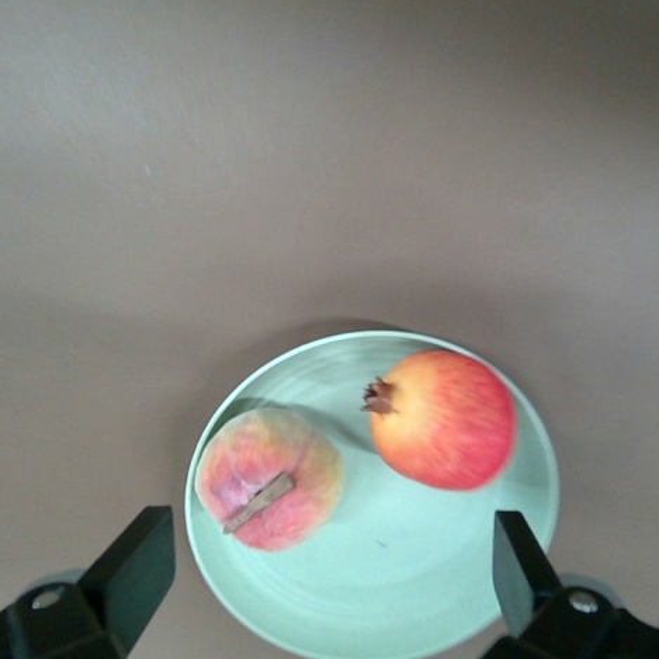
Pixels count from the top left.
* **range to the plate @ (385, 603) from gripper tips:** 24.5 cm
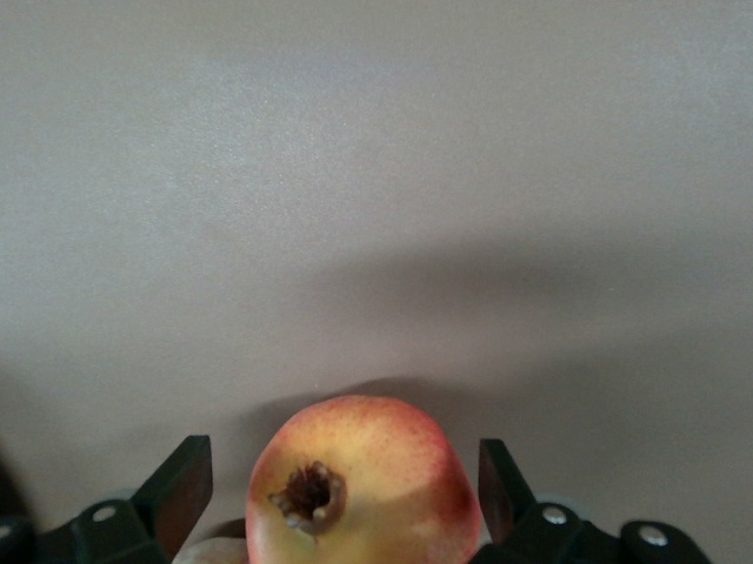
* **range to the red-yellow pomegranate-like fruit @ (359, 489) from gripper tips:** 3.4 cm
